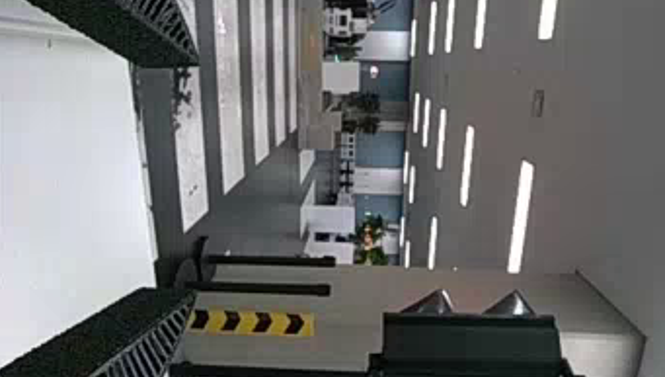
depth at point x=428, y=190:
10.03 meters
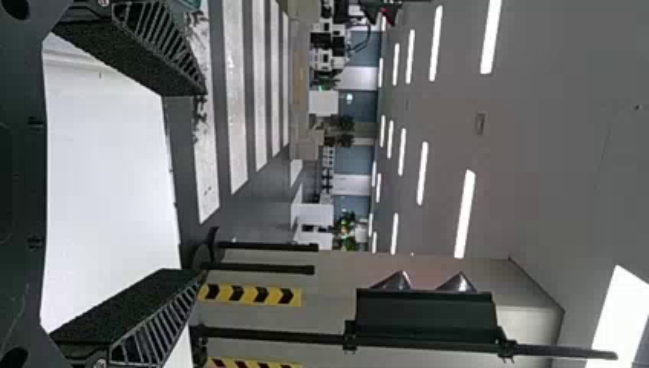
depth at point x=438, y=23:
5.79 meters
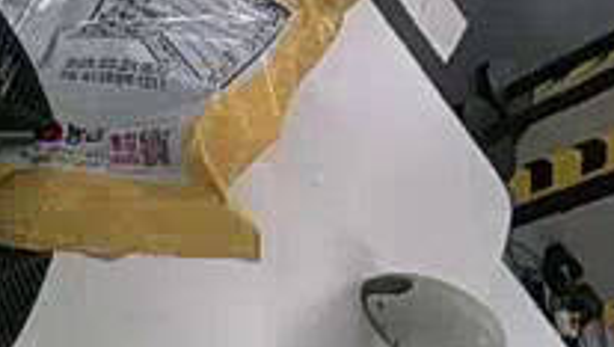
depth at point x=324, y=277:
0.40 meters
